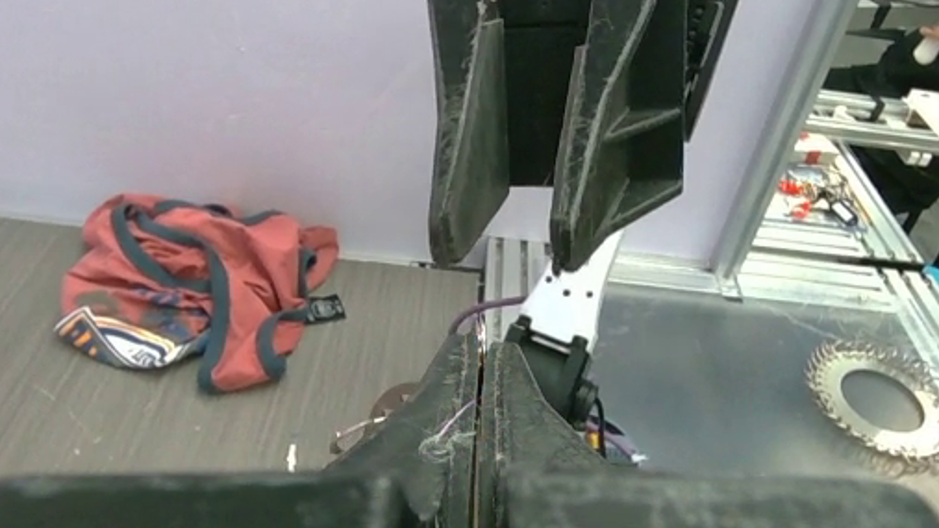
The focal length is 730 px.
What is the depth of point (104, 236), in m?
0.729
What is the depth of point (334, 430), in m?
0.657
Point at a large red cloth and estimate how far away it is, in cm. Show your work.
Pixel: (178, 278)
Edges: (81, 259), (307, 318)
Apparent size = √((307 - 81)² + (318 - 259)²) = 234 px
True size ≈ 23.0 cm
Depth = focal length × true size / apparent size = 730 × 23.0 / 234 = 71.8 cm
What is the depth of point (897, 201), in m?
1.465
